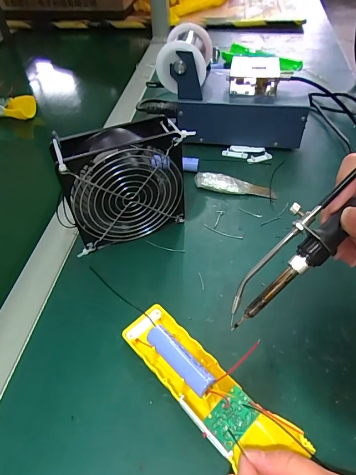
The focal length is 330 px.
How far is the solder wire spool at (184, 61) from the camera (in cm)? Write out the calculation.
Edges: (184, 23), (184, 99)
True span ~ 10.7 cm
Apparent span = 99 - 23 = 76 px
Distance = focal length * true span / apparent span = 330 * 10.7 / 76 = 46.5 cm
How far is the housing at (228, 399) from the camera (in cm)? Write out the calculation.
Edges: (143, 312), (308, 457)
True span ~ 17.4 cm
Apparent span = sqrt((308 - 143)**2 + (457 - 312)**2) = 220 px
Distance = focal length * true span / apparent span = 330 * 17.4 / 220 = 26.1 cm
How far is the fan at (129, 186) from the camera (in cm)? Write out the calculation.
Edges: (56, 174), (192, 134)
True span ~ 15.3 cm
Apparent span = sqrt((192 - 56)**2 + (174 - 134)**2) = 142 px
Distance = focal length * true span / apparent span = 330 * 15.3 / 142 = 35.6 cm
